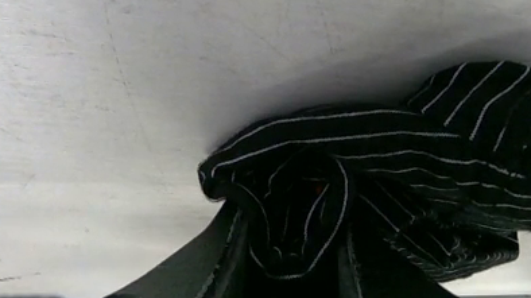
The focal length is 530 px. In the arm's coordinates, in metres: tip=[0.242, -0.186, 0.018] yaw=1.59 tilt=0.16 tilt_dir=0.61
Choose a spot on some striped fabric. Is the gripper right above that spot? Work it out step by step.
Striped fabric: pixel (491, 155)
Where the gripper would land: (302, 170)
Error right in the image ≈ 0.040 m
Error up in the image ≈ 0.040 m
Image right, in the arm's axes = (cos(yaw), sin(yaw)) = (cos(1.59), sin(1.59)) = (-0.019, 1.000)
Image up, in the arm's axes = (-sin(yaw), cos(yaw)) = (-1.000, -0.019)
Move = error right * image right + error up * image up = 0.040 * (-0.019, 1.000) + 0.040 * (-1.000, -0.019) = (-0.041, 0.039) m
New position = tip + move = (0.242, -0.186) + (-0.041, 0.039) = (0.201, -0.147) m
Length of the move = sqrt((-0.041)^2 + 0.039^2) = 0.057 m
Lined up (within 0.02 m)? 0.057 >= 0.02, so no
